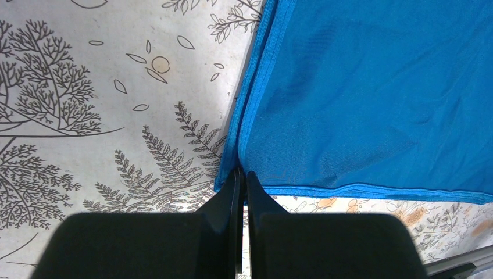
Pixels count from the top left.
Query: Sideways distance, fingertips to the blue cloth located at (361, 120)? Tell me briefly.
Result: I'd say 3.2 inches right.
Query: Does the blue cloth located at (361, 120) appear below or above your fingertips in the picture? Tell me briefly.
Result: The blue cloth located at (361, 120) appears above the fingertips in the picture.
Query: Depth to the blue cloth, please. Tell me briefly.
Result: About 6.9 inches.
